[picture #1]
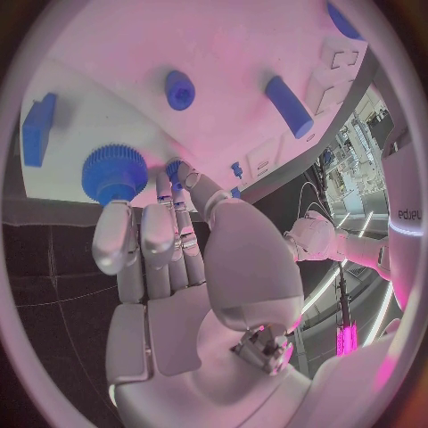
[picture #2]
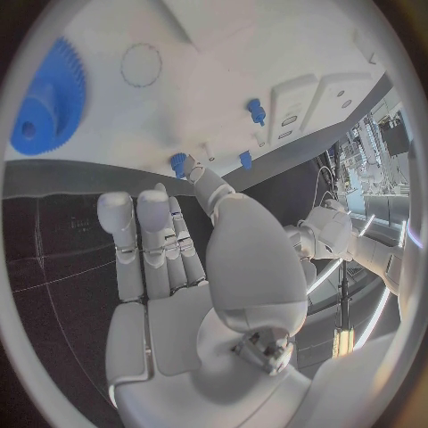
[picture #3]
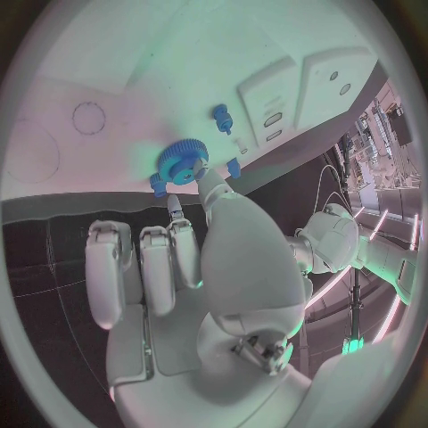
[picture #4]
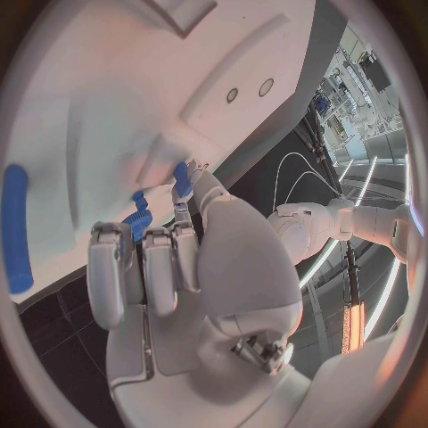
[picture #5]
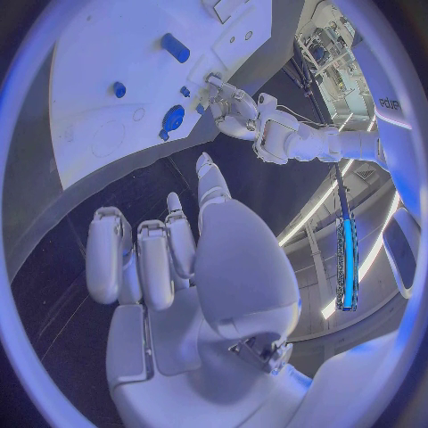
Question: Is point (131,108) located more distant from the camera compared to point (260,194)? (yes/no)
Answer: no

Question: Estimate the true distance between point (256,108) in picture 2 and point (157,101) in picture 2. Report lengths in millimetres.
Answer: Around 87 mm, point to point.

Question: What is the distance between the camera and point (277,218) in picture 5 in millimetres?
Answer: The depth is 1206 mm.

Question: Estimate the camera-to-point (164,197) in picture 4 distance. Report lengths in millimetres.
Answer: About 186 mm.

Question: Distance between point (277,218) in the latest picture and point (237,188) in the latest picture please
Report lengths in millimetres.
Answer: 524 mm

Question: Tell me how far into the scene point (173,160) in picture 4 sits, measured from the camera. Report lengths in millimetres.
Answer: Depth: 115 mm.

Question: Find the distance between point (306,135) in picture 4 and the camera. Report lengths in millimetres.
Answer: It's roughly 494 mm from the lens.

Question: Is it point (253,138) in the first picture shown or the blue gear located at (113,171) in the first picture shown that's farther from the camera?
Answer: Point (253,138) in the first picture shown, by depth.

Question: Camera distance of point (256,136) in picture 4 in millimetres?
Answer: It's about 235 mm away.

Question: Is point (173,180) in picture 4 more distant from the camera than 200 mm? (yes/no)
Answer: no

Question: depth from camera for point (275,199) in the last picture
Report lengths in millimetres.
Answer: About 1147 mm.

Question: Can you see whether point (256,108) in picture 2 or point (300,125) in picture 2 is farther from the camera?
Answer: It's point (300,125) in picture 2.

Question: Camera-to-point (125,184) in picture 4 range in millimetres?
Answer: That's 96 mm.

